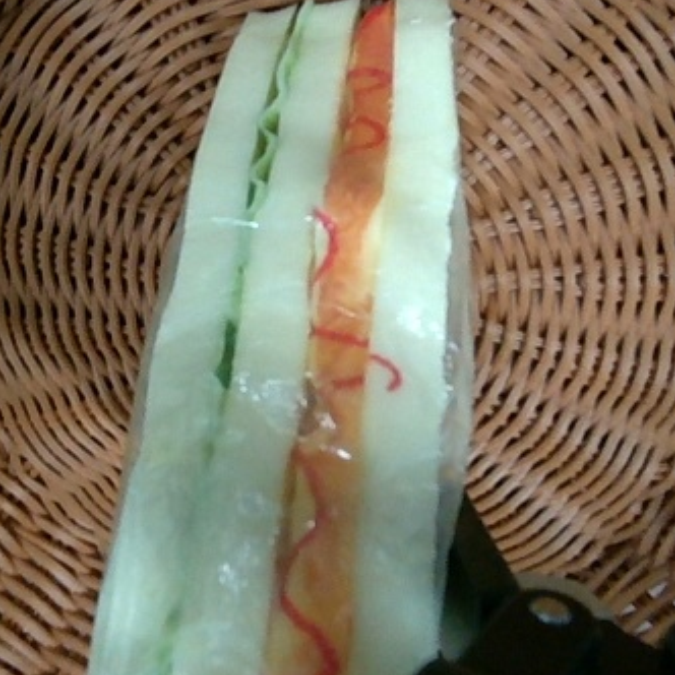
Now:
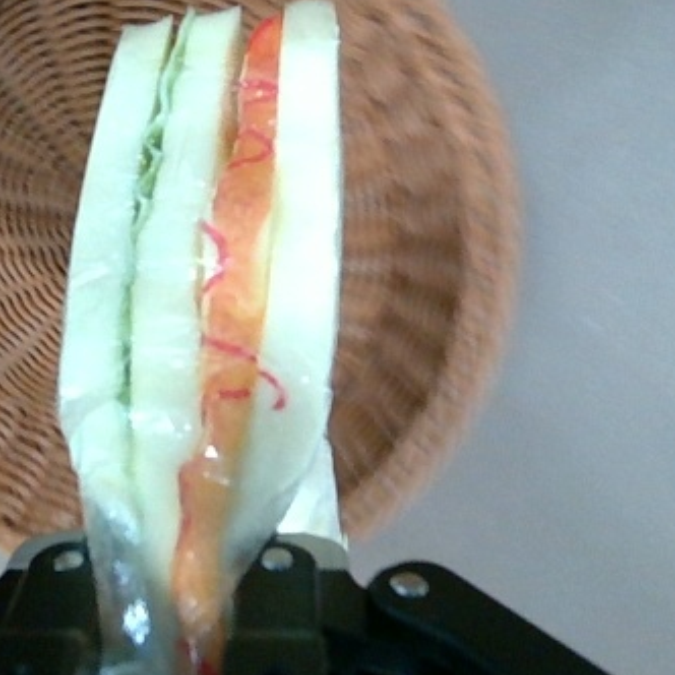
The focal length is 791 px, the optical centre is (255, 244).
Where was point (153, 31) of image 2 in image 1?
moved
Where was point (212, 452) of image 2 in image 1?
moved
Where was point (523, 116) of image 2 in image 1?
out of view
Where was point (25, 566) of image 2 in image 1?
on the gripper
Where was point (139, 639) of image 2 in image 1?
moved
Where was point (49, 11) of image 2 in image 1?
out of view
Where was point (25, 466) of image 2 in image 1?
hidden
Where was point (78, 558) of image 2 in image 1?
on the gripper
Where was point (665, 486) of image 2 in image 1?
out of view
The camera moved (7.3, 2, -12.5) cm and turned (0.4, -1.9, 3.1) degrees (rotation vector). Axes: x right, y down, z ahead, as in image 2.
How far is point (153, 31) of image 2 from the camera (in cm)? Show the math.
Same point in image 1: it moved, so can't triangulate
Estimated depth ≈ 16.1 cm
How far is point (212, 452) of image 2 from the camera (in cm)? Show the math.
Same point in image 1: it moved, so can't triangulate
Estimated depth ≈ 12.4 cm
